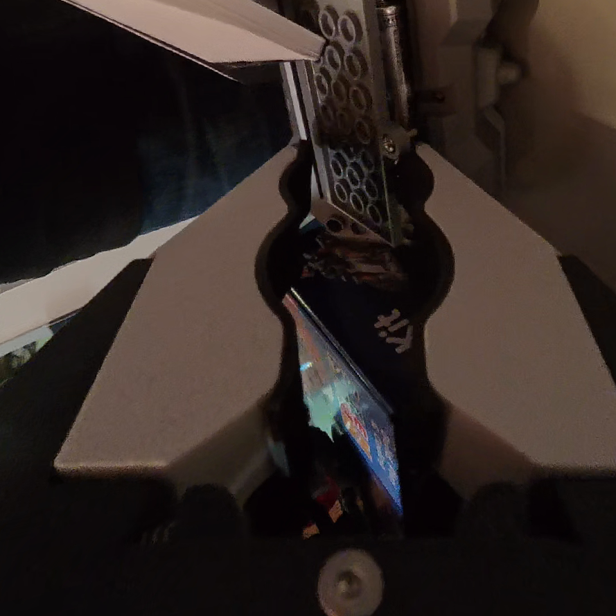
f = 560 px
1. How far back from the lens is pixel (80, 194)? Measure in inches. Leave out the unit.
16
2. depth of pixel (516, 472)
Measure in inches. Leave out the unit.
3
3. How far away does pixel (562, 59) sit from the point where this was shot? Measure in inches. Leave out the unit.
5
